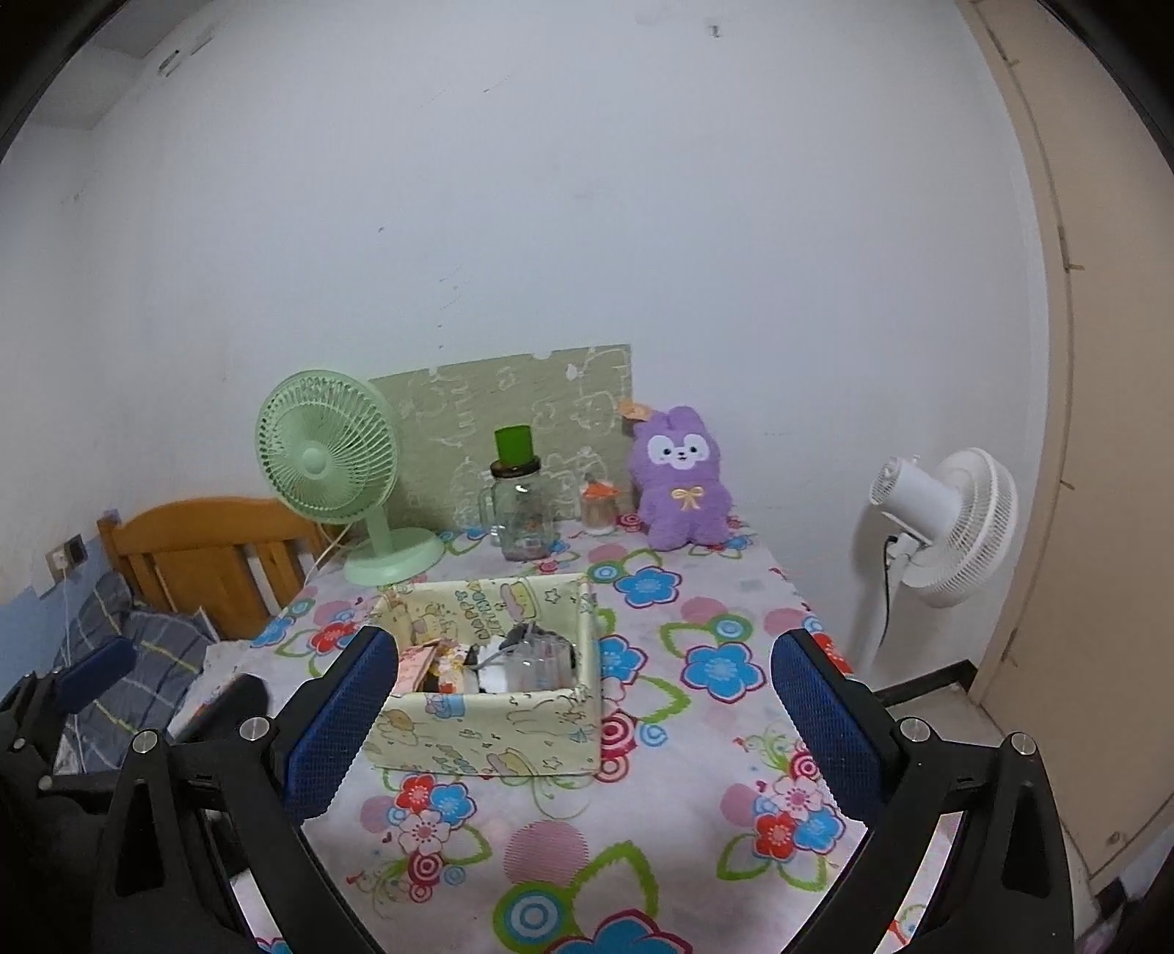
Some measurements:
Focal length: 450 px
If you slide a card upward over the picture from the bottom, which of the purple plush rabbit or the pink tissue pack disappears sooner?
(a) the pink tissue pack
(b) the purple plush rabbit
(a) the pink tissue pack

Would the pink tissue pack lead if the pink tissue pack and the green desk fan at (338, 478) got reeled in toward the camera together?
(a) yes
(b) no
(a) yes

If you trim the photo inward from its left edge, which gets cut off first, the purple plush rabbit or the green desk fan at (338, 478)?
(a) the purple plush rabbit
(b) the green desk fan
(b) the green desk fan

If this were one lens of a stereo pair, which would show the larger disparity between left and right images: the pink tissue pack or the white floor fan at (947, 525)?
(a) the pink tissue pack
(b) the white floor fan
(a) the pink tissue pack

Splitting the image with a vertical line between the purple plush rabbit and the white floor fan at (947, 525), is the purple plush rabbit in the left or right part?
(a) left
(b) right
(a) left

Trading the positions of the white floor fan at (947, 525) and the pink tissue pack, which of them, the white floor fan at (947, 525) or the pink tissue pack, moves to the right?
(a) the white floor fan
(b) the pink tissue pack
(b) the pink tissue pack

